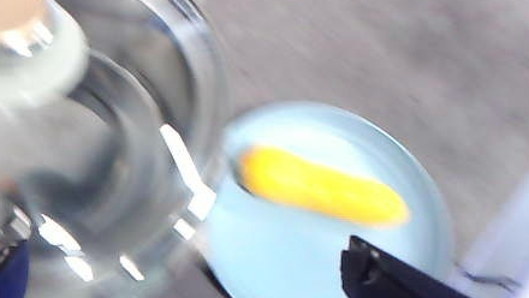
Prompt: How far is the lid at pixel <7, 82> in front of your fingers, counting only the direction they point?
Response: I'd say 14 centimeters.

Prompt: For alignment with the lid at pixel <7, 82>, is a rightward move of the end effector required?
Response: No.

